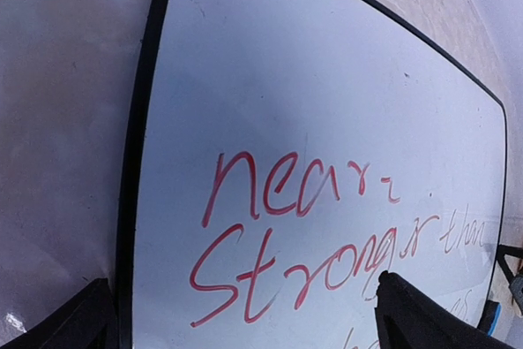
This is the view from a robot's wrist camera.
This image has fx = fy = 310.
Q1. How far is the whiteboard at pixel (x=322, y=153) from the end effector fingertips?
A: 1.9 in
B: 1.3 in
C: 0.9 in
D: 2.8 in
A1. D

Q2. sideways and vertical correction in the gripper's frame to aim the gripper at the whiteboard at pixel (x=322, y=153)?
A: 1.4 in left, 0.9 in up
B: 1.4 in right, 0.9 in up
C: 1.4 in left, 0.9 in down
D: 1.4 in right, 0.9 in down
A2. B

